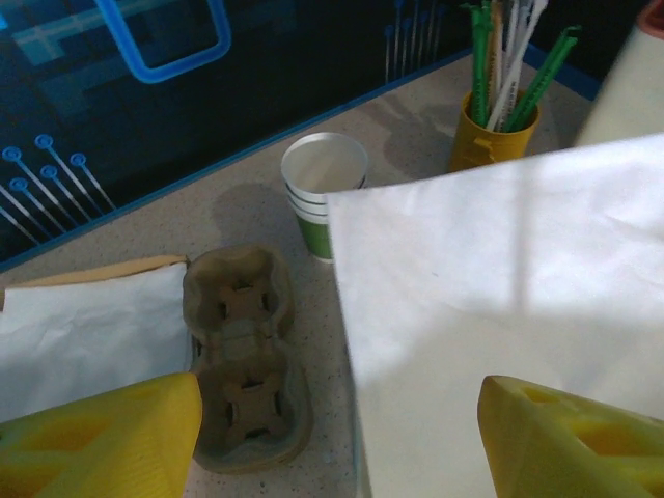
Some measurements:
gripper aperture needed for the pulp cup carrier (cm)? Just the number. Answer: 8.9
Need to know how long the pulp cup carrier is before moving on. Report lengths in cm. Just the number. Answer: 21.5
